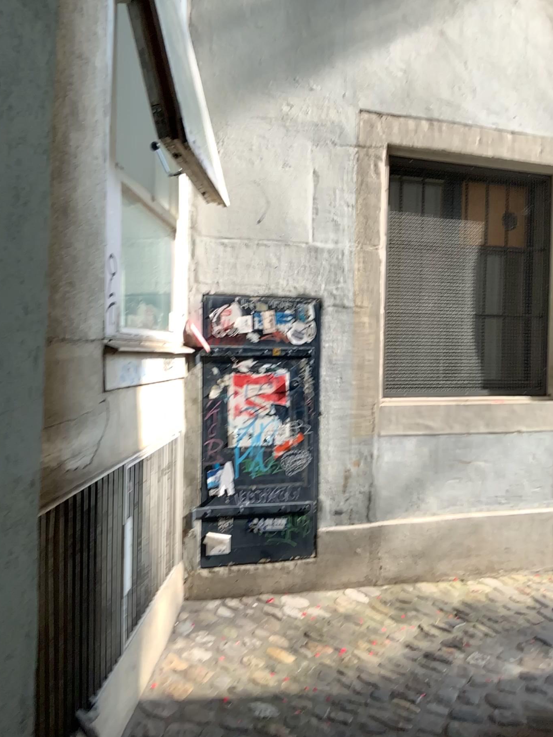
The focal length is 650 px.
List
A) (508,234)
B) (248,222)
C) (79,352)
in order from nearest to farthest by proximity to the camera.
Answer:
(79,352)
(248,222)
(508,234)

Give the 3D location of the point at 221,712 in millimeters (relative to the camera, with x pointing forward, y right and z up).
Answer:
(2159, -184, -1146)

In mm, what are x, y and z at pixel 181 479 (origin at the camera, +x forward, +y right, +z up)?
(2901, -424, -498)

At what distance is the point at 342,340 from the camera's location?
10.4 ft

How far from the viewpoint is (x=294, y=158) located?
3048mm

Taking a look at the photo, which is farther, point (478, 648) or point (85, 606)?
point (478, 648)

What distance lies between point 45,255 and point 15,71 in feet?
1.16

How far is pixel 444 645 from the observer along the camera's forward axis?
2.67 meters

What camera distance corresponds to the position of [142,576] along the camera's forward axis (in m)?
2.25

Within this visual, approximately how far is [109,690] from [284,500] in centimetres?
133

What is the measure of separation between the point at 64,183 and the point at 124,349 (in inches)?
24.7

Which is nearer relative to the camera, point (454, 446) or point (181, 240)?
point (181, 240)

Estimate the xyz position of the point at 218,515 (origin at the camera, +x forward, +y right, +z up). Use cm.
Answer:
(299, -27, -68)

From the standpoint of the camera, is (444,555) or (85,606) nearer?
(85,606)

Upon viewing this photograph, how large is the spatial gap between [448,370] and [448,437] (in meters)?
0.37

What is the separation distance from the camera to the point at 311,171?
3.08 m

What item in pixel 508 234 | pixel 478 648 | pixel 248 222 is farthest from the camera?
pixel 508 234

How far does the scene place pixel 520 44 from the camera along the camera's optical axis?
3.43 m

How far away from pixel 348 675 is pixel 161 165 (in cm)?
228

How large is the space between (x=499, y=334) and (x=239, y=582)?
75.7 inches

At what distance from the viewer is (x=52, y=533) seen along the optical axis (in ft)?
4.75

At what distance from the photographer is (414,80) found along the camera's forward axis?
3.24 m

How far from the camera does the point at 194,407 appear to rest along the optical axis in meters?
2.97
